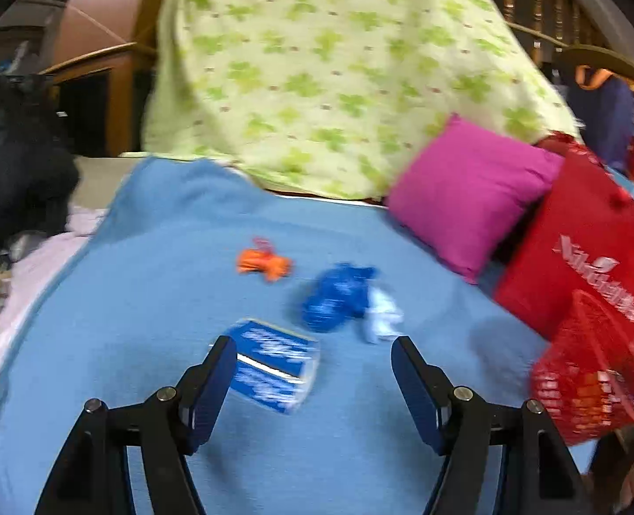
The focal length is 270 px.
Q1. Let me know the depth of the crumpled blue wrapper. Use centimetres. No need to be exact. Number only.
A1. 28

Q2. Could you estimate how far the orange scrap is from the camera, in centimetres? No need to be exact. Number only.
A2. 35

Q3. At which pixel can you see a blue-and-white packet, and how far away, in centimetres?
A3. (x=276, y=371), 21cm

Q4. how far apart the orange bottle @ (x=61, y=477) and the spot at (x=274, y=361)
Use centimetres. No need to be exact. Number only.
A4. Not found

Q5. Report the depth value at the blue blanket @ (x=137, y=319). Use centimetres. No need to be exact. Number only.
A5. 25

